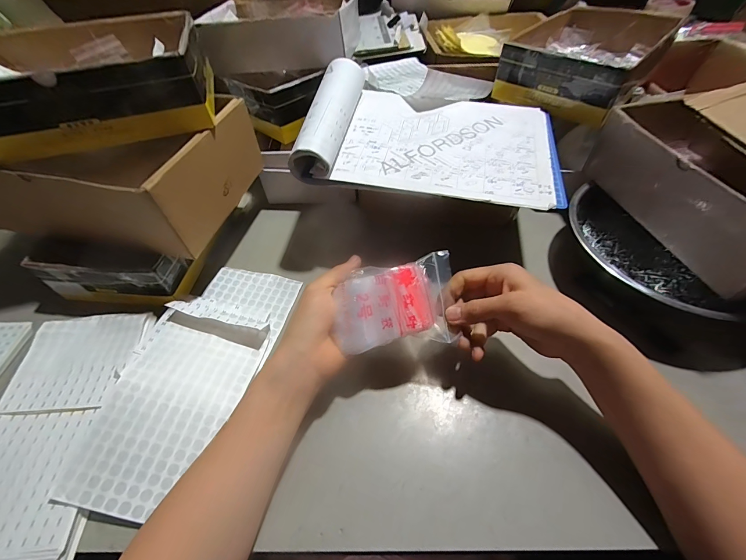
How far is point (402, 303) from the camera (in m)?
0.31
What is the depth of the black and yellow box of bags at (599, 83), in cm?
50.9
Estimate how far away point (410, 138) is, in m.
0.38
